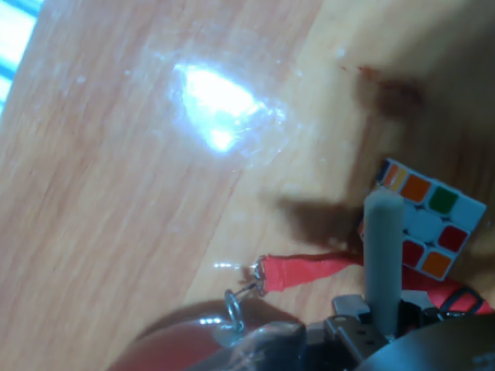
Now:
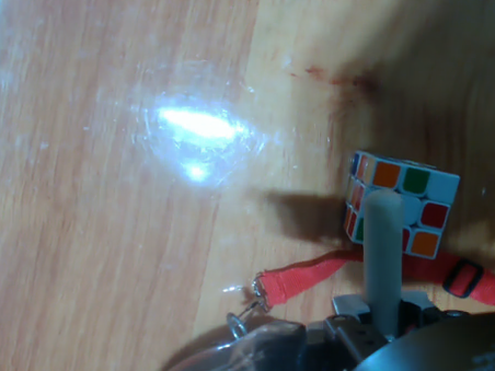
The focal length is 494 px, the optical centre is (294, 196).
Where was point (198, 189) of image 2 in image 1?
[222, 160]
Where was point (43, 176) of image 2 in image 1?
[73, 110]
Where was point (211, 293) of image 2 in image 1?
[211, 265]
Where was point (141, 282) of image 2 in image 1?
[145, 238]
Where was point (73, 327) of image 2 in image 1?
[67, 267]
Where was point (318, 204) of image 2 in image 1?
[336, 202]
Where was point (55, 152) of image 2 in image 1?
[90, 89]
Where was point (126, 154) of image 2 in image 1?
[160, 108]
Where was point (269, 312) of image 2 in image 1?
[264, 297]
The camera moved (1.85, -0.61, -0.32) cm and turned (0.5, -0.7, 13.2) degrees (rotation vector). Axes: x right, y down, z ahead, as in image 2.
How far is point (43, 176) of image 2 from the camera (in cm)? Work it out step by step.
Match in image 1: (73, 110)
Lens distortion: small
Corrected for the turn = (73, 110) rotated by (-0.5, 0.7, -13.2) degrees = (67, 167)
Parallax in x = 67 − 43 = 24 px
Pixels from centre = 67 − 294 = -227 px
Depth = (focal length × move right − pixels from centre × move ahead) / parallax = (494 × 1.85 − (-227) × (-0.32)) / 24 = (913.9 − 72.64) / 24 = 841.26 / 24 = 35.1 cm
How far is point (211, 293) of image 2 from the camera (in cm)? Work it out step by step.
Match in image 1: (211, 265)
Lens distortion: small
Corrected for the turn = (211, 265) rotated by (-0.5, 0.7, -13.2) degrees = (235, 286)
Parallax in x = 235 − 211 = 24 px
Pixels from centre = 235 − 294 = -59 px
Depth = (focal length × move right − pixels from centre × move ahead) / parallax = (494 × 1.85 − (-59) × (-0.32)) / 24 = (913.9 − 18.88) / 24 = 895.02 / 24 = 37.3 cm
